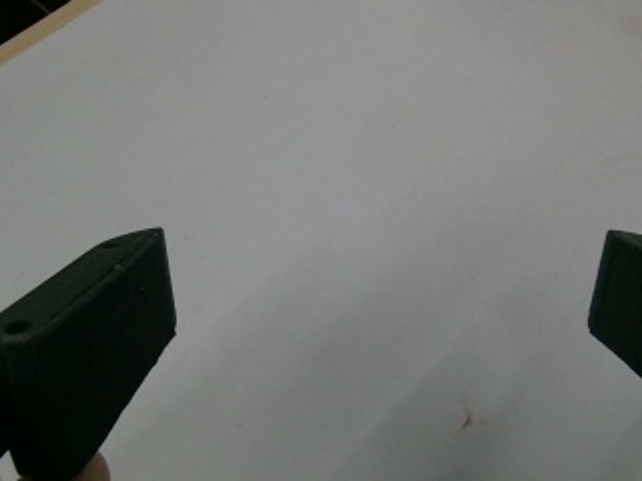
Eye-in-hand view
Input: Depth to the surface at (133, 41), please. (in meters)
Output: 0.309
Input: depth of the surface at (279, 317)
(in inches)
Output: 6.7
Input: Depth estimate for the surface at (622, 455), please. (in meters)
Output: 0.119
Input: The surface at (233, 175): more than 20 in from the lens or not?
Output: No.
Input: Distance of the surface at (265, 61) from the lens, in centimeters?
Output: 25.7
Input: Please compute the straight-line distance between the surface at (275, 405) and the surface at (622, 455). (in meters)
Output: 0.109
